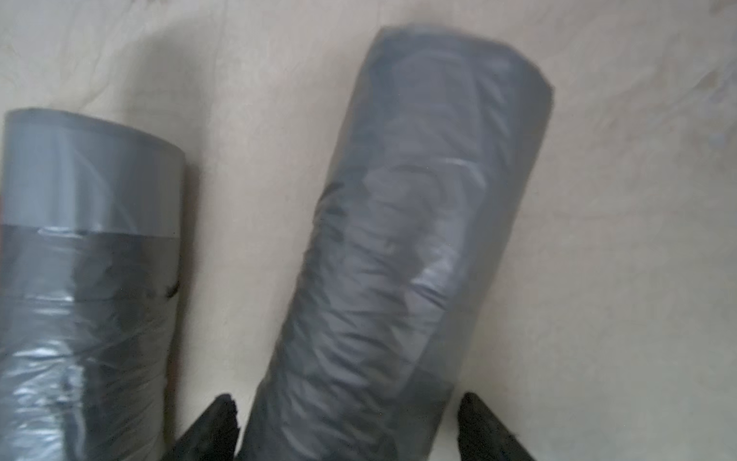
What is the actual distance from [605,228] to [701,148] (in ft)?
0.104

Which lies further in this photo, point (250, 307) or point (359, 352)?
point (250, 307)

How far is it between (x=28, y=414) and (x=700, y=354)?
0.183 m

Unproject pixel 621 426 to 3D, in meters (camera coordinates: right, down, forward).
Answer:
(0.072, 0.053, 0.097)

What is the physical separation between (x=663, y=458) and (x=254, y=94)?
0.167 meters

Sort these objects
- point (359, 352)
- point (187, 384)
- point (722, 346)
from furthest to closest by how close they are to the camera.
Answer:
point (187, 384) > point (722, 346) > point (359, 352)

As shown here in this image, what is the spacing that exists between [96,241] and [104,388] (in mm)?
40

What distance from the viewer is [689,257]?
0.097 m

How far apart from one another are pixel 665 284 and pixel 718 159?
0.035 metres

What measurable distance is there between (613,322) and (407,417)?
7.0 cm

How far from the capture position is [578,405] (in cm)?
9.9

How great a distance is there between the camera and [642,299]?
0.098 meters

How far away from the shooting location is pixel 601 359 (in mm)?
99

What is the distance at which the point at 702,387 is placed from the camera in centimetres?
9.5

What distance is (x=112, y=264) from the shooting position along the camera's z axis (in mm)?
88

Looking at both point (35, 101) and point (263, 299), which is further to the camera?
point (35, 101)

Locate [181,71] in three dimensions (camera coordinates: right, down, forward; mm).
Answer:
(-75, -59, 126)

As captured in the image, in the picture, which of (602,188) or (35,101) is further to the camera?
(35,101)

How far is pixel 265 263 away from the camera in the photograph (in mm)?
117

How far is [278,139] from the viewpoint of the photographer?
0.119 m

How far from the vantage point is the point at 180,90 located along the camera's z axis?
0.412 ft

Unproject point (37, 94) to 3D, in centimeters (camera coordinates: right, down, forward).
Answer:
(-15.1, -5.8, 13.8)

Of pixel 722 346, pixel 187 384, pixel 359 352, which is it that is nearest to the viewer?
pixel 359 352
